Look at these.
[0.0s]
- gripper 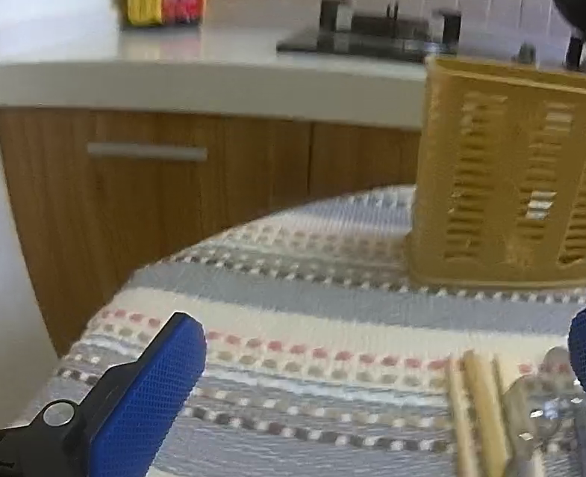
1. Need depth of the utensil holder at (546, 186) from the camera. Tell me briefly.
Somewhere near 25.7 cm.
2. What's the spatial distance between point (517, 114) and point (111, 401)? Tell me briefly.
Somewhere around 24.8 cm.
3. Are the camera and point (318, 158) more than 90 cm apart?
no
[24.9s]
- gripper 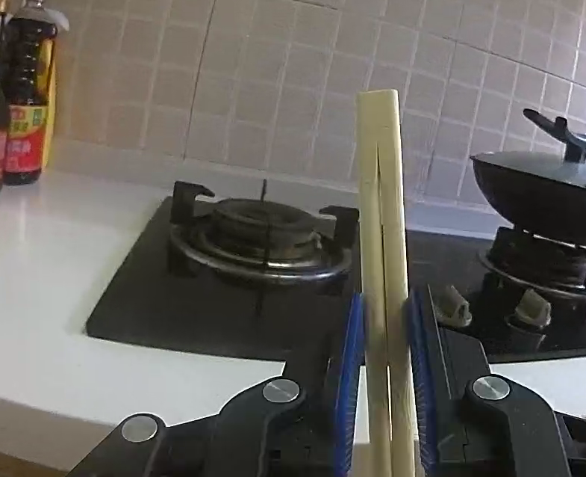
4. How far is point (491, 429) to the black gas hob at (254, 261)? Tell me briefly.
Roughly 42.0 cm in a straight line.
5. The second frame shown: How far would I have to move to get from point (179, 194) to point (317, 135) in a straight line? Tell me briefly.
~34.2 cm
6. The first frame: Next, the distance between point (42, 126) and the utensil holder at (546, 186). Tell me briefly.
approx 50.7 cm
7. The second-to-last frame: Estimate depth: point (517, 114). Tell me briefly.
23.6 cm.
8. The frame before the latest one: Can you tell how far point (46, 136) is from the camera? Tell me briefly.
Roughly 47.2 cm.
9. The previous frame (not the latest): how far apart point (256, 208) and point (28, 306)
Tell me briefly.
Somewhere around 38.6 cm.
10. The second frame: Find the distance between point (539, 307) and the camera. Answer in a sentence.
I'd say 41.1 cm.
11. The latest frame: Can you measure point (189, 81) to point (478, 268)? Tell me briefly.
Close to 55.4 cm.
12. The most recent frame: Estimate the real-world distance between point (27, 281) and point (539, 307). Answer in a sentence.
The distance is about 48.7 cm.
